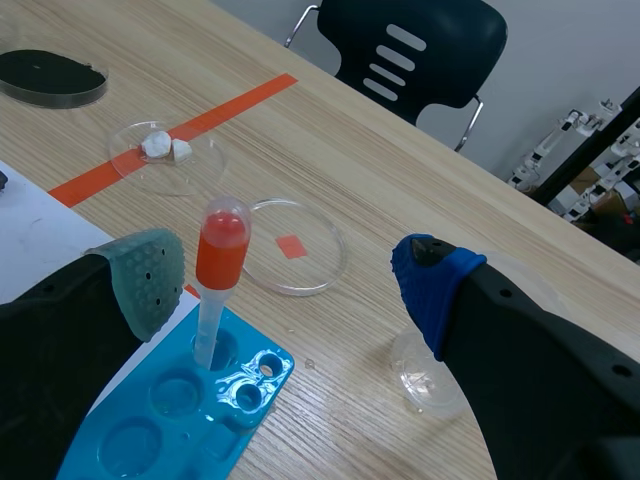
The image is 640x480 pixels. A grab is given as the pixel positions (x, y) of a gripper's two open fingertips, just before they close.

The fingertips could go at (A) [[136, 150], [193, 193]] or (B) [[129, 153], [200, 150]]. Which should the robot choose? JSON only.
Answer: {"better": "B", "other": "slips"}

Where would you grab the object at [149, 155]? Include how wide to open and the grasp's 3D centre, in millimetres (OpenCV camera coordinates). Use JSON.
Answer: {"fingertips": [[157, 170], [174, 137]], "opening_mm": 45, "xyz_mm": [-131, -69, 319]}

